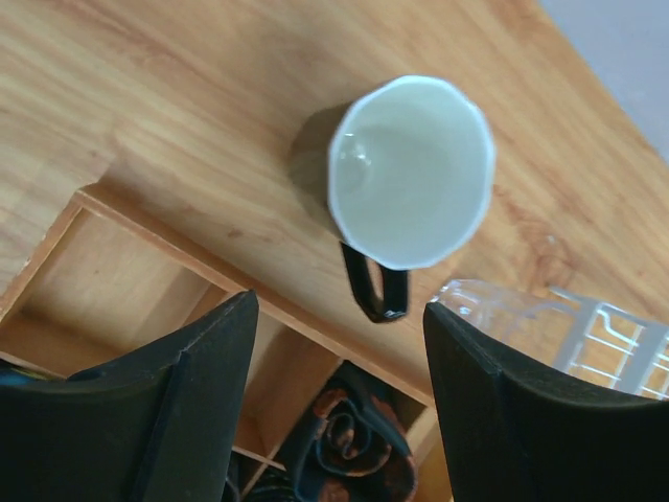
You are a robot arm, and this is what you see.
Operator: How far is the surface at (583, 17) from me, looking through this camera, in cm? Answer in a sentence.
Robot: Seen from the camera, the surface at (583, 17) lies at a depth of 29.7 centimetres.
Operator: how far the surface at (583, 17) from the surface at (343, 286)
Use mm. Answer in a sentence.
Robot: The segment joining the surface at (583, 17) and the surface at (343, 286) has a length of 266 millimetres.
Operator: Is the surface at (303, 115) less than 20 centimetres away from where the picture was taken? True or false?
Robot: false
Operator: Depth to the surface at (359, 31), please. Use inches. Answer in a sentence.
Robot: Along the camera's viewing axis, the surface at (359, 31) is 10.4 inches out.
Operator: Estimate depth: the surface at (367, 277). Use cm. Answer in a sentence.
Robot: From the viewpoint of this photo, the surface at (367, 277) is 21.9 centimetres away.
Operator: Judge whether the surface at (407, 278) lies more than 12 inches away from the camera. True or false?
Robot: false
